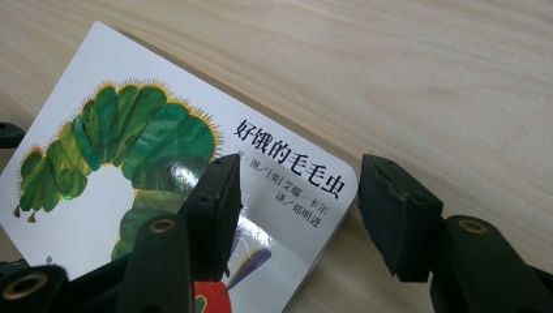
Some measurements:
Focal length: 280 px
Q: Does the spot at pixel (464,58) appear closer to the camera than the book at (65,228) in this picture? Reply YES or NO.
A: YES
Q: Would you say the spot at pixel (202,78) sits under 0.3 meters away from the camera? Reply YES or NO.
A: YES
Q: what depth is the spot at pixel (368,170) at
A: 0.091 meters
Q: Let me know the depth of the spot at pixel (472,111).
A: 0.117 meters
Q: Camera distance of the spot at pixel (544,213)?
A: 0.105 meters
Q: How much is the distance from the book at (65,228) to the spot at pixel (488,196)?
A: 0.221 meters
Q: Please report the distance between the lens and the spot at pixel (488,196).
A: 0.111 meters
